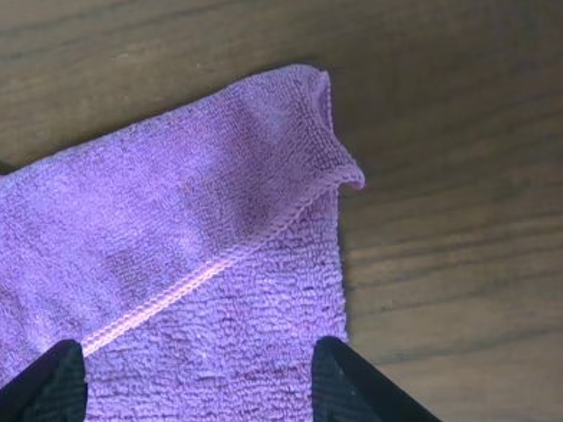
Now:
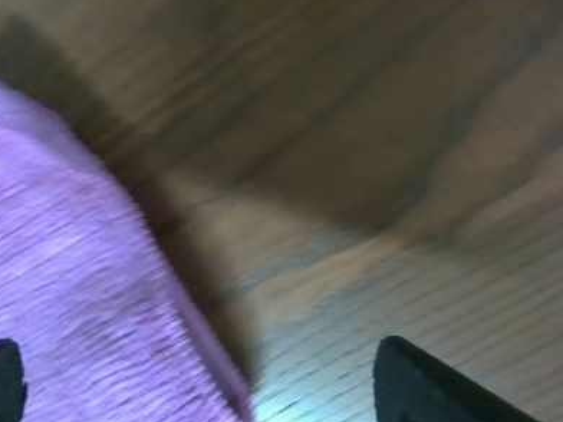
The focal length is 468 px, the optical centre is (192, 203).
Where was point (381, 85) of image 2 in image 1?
out of view
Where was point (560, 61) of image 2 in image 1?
out of view
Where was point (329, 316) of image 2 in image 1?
out of view
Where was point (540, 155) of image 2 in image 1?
out of view
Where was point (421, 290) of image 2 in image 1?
out of view
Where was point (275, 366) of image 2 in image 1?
out of view
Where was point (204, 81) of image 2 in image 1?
[475, 245]
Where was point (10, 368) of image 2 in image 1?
on the gripper
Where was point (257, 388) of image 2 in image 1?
out of view
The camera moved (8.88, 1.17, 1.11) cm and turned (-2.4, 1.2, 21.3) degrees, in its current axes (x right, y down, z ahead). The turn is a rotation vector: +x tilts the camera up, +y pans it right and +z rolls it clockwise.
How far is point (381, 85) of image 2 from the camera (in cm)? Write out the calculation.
Match in image 1: out of view, so can't triangulate
Estimated depth ≈ 14.0 cm
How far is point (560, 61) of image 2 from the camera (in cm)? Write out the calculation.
Match in image 1: out of view, so can't triangulate
Estimated depth ≈ 12.8 cm
